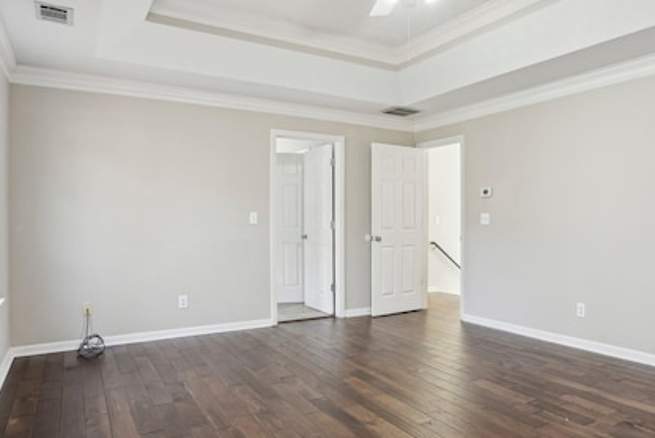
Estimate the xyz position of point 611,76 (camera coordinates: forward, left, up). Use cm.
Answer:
(393, -248, 124)

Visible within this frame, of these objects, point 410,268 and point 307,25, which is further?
point 410,268

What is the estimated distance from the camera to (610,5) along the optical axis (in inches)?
123

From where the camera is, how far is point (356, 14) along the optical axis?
166 inches

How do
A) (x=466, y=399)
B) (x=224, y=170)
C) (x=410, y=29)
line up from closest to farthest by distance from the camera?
1. (x=466, y=399)
2. (x=410, y=29)
3. (x=224, y=170)

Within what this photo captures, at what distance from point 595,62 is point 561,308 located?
2270 millimetres

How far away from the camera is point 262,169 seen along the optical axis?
5.54m

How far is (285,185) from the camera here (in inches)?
267

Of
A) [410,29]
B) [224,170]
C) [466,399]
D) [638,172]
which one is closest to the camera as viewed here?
[466,399]

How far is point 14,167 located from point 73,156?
0.44 m

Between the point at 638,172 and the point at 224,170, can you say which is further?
the point at 224,170

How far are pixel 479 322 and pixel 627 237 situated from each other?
2.00 m

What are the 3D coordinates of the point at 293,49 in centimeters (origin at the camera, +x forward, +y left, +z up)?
(479, 31, 164)

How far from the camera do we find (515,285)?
494cm

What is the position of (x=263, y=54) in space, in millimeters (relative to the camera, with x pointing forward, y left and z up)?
(4710, 580, 1560)

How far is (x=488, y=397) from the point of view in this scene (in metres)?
3.22

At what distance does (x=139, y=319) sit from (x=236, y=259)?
1072 mm

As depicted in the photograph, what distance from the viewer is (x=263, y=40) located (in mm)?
4643

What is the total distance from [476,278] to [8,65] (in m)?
4.85

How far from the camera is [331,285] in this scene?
6112 millimetres

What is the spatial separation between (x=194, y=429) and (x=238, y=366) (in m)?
1.18

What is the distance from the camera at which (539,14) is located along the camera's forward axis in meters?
3.62

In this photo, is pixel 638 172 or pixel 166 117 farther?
pixel 166 117
